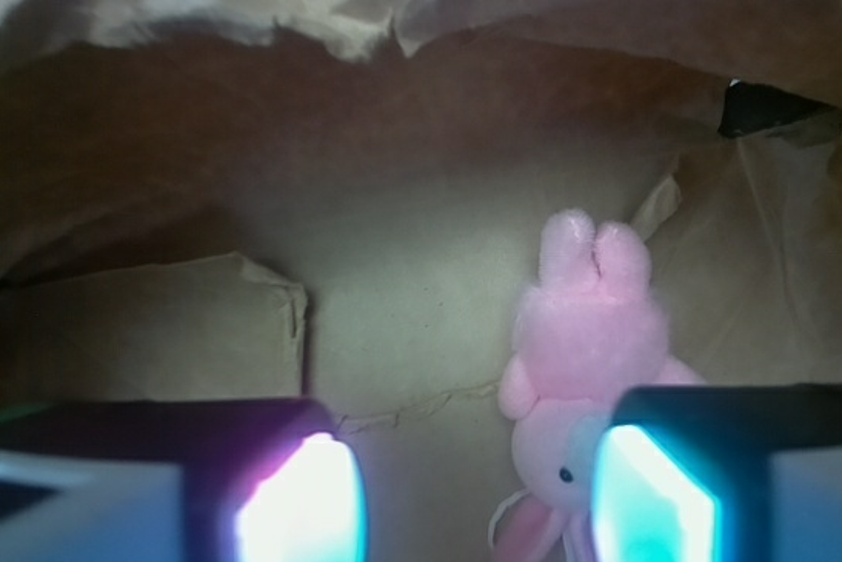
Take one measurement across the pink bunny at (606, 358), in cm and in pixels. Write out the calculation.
Actual span ≈ 8.5 cm
Edges: (563, 539), (636, 235)
Apparent span = √((636 − 563)² + (539 − 235)²) = 313 px
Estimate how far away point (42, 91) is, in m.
0.094
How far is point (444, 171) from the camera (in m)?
0.160
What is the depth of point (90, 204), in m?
0.138
